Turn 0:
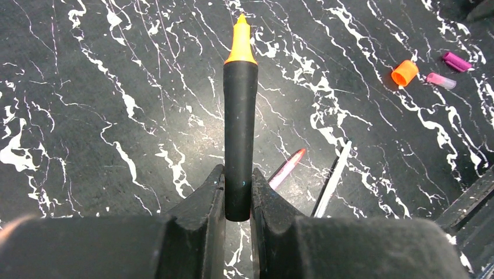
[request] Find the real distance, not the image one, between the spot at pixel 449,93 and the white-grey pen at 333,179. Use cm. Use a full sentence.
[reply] The actual distance between the spot at pixel 449,93 and the white-grey pen at 333,179 is close to 24.4 centimetres.
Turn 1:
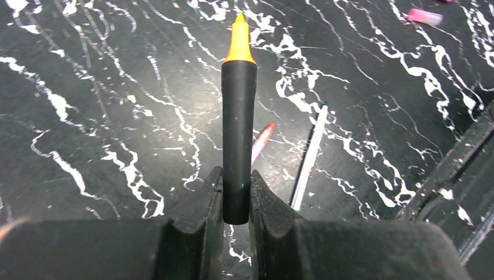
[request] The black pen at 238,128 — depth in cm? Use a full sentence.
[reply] In camera coordinates, the black pen at 238,128 has a depth of 11.4 centimetres.
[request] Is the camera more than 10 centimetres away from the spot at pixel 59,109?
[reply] yes
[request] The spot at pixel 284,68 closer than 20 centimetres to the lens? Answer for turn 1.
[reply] no
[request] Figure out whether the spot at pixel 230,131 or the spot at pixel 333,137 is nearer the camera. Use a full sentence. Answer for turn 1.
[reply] Weighing the spot at pixel 333,137 against the spot at pixel 230,131 for camera distance, the nearer is the spot at pixel 230,131.
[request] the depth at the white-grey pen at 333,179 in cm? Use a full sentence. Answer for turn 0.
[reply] The camera is separated from the white-grey pen at 333,179 by 31.7 centimetres.
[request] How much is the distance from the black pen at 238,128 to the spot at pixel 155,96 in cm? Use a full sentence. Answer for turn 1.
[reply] The spot at pixel 155,96 lies at a distance from the black pen at 238,128 of about 18.1 centimetres.
